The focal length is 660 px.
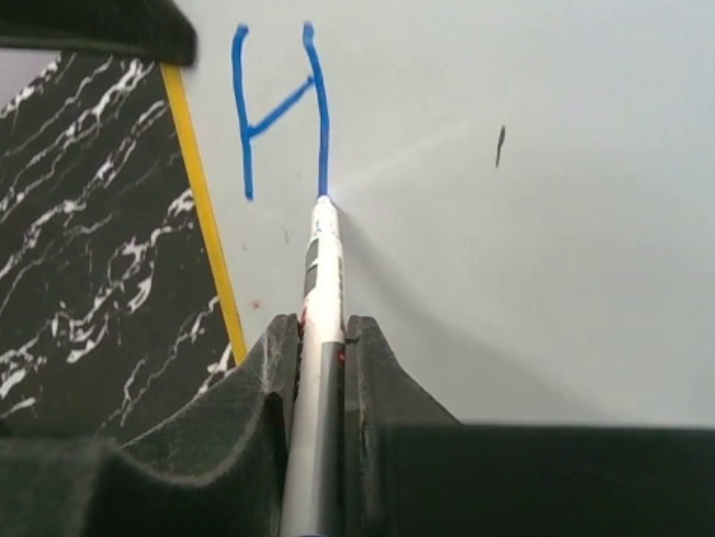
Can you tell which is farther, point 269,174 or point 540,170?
point 269,174

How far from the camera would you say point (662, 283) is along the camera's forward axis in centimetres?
17.4

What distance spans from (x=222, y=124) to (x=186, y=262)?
0.871 ft

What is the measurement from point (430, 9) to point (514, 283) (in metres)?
0.079

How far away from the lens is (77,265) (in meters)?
0.475

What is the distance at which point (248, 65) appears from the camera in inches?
7.19

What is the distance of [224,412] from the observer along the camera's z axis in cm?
8.9

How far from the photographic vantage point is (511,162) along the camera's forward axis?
0.171 metres

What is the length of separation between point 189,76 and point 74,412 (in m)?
0.304

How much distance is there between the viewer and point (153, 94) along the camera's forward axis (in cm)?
53.3

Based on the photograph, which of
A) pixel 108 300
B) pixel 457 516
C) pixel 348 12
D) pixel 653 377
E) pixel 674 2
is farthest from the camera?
pixel 108 300

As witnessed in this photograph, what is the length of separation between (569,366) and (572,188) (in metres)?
0.059

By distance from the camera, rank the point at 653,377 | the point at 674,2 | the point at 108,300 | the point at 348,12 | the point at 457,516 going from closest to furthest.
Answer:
1. the point at 457,516
2. the point at 674,2
3. the point at 348,12
4. the point at 653,377
5. the point at 108,300

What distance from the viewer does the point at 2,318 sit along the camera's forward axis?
47.4cm

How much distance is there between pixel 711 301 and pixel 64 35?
0.189 metres

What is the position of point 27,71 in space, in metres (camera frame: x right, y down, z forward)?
(-0.305, -0.182, 0.598)

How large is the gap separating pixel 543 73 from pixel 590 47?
0.012 m

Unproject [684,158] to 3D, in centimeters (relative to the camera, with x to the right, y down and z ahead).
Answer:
(7.8, -2.7, 15.5)

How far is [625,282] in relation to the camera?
0.583 ft

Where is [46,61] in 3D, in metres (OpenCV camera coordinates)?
(-0.287, -0.191, 0.596)

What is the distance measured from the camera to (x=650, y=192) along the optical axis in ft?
0.534

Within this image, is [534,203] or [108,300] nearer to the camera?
[534,203]

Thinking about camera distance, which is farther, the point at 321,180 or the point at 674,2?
the point at 321,180
